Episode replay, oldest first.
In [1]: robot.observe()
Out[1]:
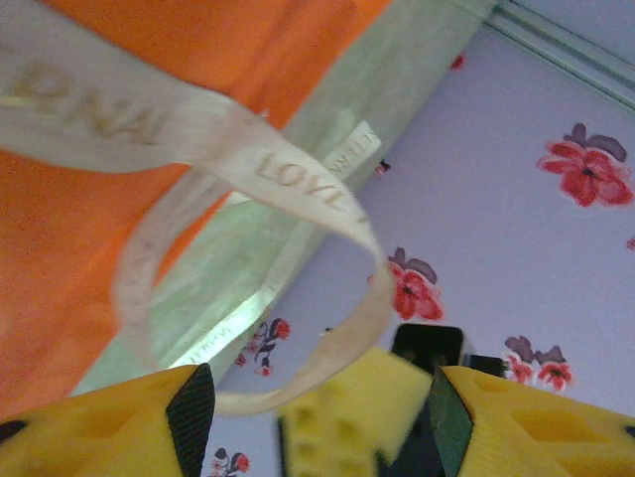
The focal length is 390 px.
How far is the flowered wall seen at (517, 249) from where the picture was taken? 520 mm
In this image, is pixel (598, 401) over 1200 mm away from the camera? nope
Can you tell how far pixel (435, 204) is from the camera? 547 mm
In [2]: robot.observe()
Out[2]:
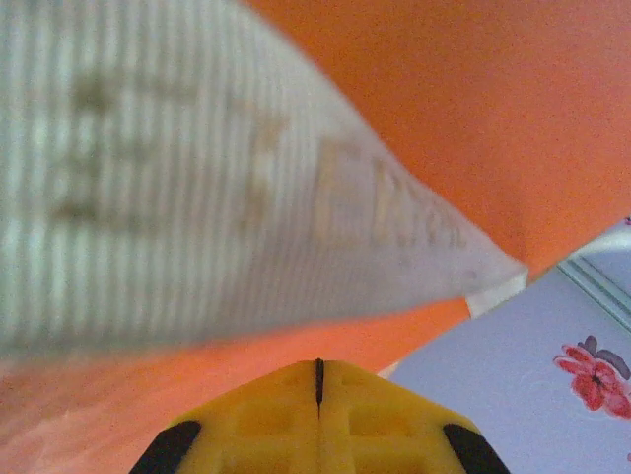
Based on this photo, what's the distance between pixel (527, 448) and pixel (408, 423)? 644 mm
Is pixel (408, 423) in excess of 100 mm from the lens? nope
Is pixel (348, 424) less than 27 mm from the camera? nope
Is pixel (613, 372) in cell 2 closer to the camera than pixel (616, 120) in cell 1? nope
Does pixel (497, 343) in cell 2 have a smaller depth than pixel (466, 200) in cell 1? nope
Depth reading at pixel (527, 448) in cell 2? 564 mm
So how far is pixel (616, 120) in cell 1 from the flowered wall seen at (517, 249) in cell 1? 194 mm
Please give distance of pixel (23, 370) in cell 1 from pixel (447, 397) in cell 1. 137 mm
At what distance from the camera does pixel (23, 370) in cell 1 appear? 131 mm
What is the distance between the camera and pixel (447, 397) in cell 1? 83 mm
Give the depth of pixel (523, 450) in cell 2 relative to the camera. 565 mm
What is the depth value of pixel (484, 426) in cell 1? 66 mm
